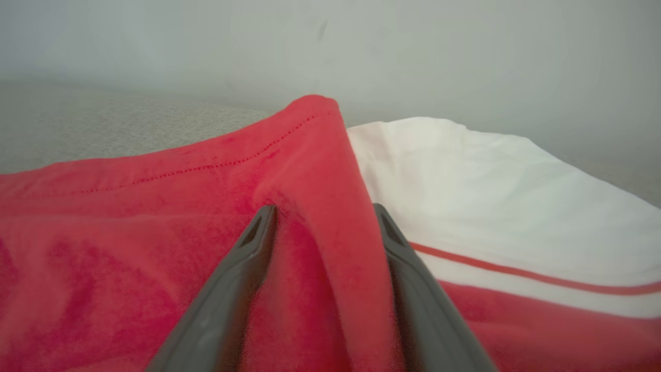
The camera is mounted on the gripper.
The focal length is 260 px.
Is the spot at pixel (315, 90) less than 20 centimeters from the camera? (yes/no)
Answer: no
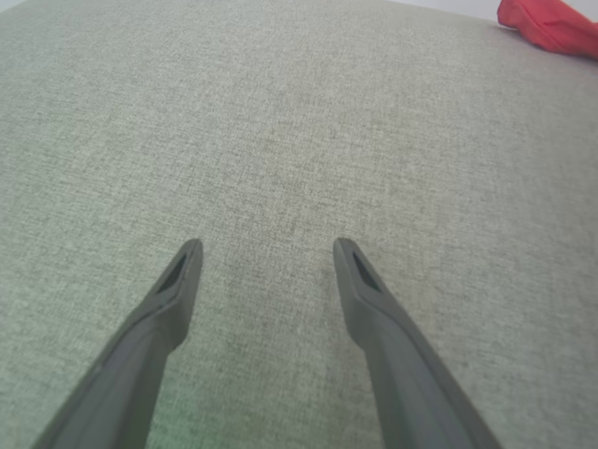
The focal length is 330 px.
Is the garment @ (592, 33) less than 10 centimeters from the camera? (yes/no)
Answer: no
